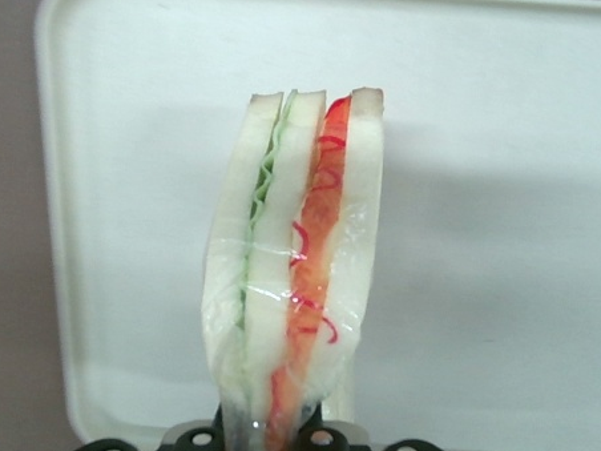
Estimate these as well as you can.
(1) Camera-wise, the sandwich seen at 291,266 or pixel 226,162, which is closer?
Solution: The sandwich seen at 291,266.
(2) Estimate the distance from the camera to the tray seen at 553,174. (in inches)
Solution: 10.0 inches.
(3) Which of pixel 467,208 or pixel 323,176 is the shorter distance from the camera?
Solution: Pixel 323,176.
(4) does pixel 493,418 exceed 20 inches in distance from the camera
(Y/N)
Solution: N.
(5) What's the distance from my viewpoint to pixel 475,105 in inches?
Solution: 9.8 inches.
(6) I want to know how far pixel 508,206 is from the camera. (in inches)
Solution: 10.2 inches.
